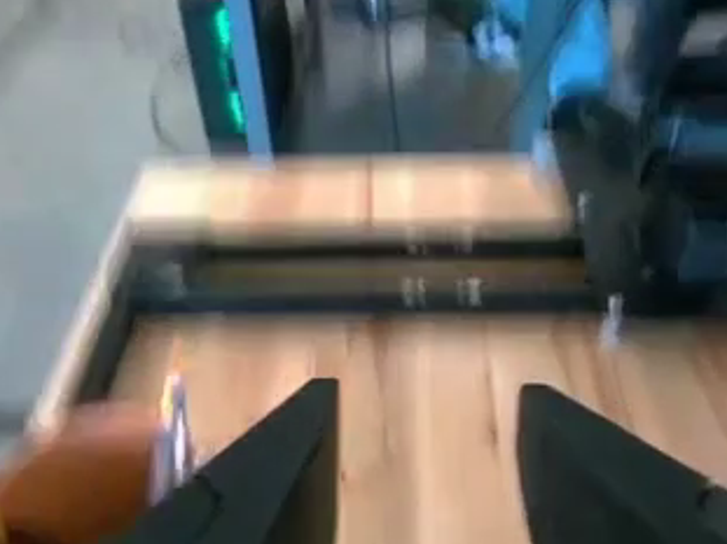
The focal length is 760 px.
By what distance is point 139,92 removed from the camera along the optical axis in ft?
8.25

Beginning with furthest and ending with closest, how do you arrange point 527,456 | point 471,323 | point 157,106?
point 157,106 > point 471,323 > point 527,456

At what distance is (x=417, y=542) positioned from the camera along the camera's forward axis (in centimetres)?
37.8

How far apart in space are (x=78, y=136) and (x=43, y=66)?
0.56 meters

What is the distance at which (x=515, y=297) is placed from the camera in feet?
1.62

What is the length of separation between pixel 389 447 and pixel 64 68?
8.604 ft

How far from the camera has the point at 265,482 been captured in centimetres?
7.4

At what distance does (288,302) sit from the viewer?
50.3 cm

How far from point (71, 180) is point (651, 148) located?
6.539 feet

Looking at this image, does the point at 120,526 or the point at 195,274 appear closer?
the point at 120,526

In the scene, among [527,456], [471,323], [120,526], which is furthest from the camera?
[471,323]

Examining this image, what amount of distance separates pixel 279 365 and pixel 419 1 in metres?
2.06

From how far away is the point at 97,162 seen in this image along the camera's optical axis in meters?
2.21

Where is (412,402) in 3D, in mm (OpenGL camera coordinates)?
(29, -78, -446)

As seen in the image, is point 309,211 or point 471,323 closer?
point 471,323

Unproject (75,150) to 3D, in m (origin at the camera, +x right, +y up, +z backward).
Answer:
(-0.859, 0.361, -2.268)

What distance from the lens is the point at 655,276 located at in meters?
0.48

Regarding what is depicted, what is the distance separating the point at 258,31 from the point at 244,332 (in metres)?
1.08

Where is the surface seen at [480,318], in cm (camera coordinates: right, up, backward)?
(7.6, -3.1, -49.6)

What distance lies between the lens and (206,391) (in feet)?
1.51

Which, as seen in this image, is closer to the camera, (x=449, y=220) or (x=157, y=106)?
(x=449, y=220)

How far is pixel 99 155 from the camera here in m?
2.24

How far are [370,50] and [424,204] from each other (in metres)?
2.07
